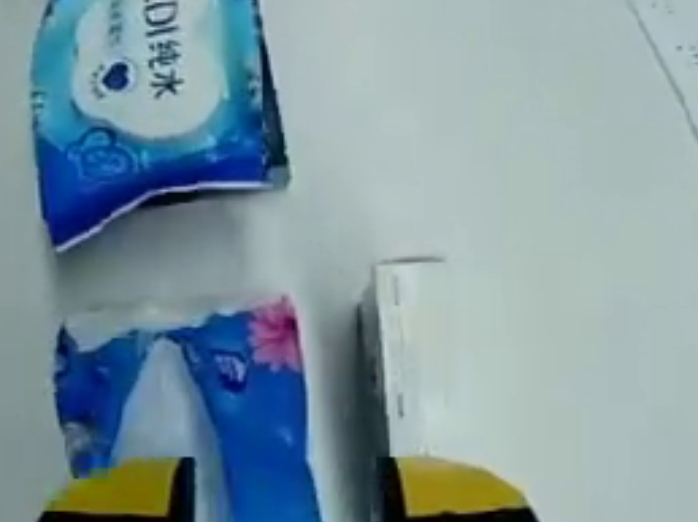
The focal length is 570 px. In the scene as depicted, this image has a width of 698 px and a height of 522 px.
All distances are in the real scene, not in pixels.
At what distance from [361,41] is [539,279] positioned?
0.162 meters

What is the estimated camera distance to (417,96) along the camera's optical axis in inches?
11.66

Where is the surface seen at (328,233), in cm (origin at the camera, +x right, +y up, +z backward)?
(-1.0, 1.3, -26.9)

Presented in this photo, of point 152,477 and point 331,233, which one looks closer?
point 152,477

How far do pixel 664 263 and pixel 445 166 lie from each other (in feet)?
0.447

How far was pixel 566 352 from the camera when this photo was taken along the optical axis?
263 millimetres

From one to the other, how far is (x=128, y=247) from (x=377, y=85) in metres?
0.155

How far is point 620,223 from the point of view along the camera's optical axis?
0.940 ft

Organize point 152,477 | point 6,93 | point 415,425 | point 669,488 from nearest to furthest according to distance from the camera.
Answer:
point 152,477 < point 415,425 < point 669,488 < point 6,93

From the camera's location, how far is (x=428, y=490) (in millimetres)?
97

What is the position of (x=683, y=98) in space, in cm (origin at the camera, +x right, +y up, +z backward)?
(22.3, 10.0, -31.8)

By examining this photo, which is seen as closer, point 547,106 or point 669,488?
point 669,488

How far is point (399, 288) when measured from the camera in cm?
19.9

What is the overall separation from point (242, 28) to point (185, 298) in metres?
0.131

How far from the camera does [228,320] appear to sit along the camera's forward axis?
208mm

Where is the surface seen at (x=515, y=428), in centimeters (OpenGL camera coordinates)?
(7.8, -7.9, -25.0)

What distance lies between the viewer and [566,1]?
33.2 centimetres

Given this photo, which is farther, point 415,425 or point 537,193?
point 537,193

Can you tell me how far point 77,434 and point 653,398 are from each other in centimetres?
26.6

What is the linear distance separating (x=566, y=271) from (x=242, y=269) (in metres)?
0.161

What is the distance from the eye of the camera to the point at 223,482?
0.180 m

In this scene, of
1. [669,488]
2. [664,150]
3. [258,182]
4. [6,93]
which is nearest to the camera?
[258,182]

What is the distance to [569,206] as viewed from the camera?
0.938 feet
